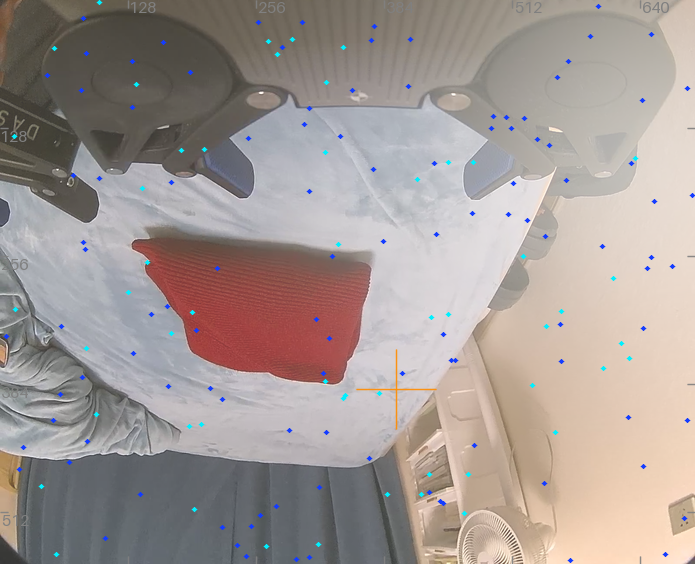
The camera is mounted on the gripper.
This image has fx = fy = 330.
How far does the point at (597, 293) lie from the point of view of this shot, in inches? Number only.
27.8
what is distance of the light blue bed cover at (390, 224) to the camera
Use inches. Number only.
16.6
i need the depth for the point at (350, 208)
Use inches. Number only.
15.7
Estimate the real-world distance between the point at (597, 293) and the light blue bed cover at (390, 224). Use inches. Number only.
27.0
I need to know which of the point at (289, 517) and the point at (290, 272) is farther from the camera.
point at (289, 517)
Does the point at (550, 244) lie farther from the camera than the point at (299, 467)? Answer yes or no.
no
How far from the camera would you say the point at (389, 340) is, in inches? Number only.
24.0
